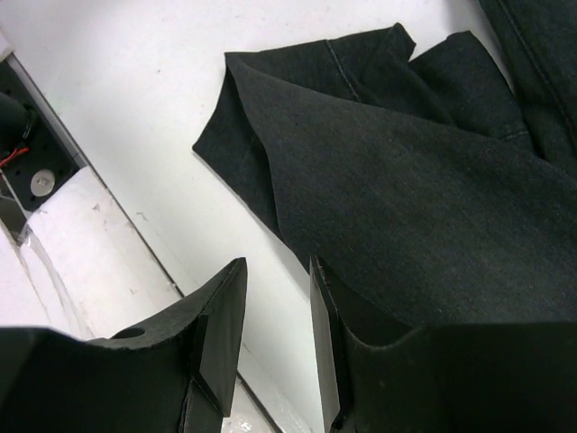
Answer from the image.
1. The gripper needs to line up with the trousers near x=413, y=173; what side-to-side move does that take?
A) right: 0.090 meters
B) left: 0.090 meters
A
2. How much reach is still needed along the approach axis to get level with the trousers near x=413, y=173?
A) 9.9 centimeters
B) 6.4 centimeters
A
